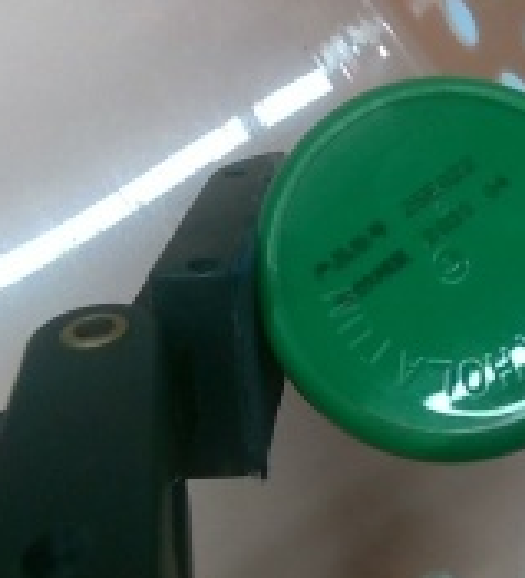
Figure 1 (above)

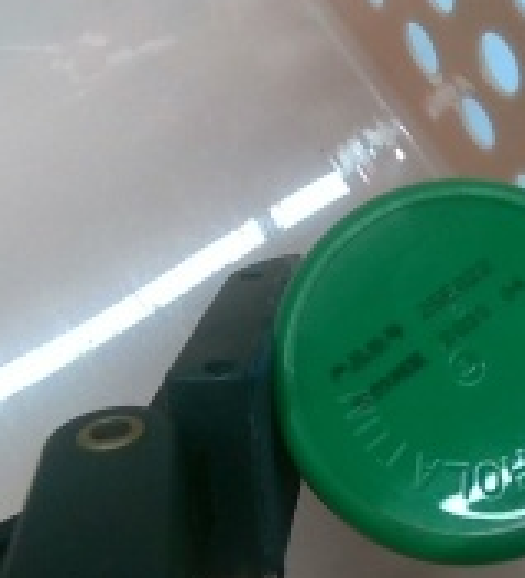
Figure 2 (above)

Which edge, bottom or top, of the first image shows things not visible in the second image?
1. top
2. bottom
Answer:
2.
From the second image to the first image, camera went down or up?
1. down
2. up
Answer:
1.
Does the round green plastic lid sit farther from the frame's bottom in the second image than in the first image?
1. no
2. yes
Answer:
1.
